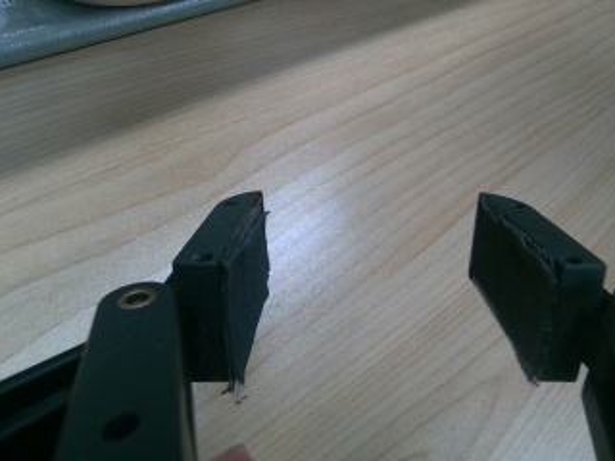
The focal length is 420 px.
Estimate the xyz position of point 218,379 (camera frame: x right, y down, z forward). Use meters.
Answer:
(-0.018, 0.030, 0.085)

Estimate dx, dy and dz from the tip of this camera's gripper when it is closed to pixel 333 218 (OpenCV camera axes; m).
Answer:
(-0.004, 0.000, 0.057)

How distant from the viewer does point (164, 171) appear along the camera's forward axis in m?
0.159

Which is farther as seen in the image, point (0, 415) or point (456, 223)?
point (456, 223)

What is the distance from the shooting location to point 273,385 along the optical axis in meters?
0.134

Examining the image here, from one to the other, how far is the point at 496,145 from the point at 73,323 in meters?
0.190

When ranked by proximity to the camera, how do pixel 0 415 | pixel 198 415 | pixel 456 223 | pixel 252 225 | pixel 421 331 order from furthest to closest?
pixel 456 223 → pixel 421 331 → pixel 198 415 → pixel 252 225 → pixel 0 415

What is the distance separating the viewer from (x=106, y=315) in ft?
0.237

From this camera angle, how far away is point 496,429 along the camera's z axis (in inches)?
5.49

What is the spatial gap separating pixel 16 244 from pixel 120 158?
4.3 centimetres

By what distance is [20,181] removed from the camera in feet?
0.483

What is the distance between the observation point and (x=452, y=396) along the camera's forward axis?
0.142m

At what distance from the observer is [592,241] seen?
18.5 centimetres

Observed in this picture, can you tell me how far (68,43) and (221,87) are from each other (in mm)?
59

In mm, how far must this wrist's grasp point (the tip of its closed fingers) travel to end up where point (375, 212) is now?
63

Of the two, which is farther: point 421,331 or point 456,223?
point 456,223

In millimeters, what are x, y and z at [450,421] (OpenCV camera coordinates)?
(49, 65, 138)

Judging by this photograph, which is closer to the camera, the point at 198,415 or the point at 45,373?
the point at 45,373

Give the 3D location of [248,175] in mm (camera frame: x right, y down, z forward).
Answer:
(-22, -21, 165)

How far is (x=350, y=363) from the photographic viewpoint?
5.54 inches

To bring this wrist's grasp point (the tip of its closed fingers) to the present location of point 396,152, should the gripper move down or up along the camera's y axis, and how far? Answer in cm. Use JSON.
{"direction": "up", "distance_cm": 3.0}

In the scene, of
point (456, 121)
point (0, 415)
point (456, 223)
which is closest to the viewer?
point (0, 415)

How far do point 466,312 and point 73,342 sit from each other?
133mm

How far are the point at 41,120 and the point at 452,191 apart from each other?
16.3 centimetres

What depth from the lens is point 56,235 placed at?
142mm

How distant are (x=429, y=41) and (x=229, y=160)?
135 millimetres

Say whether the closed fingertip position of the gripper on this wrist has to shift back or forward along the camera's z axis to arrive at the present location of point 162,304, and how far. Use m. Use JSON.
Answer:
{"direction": "back", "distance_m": 0.032}
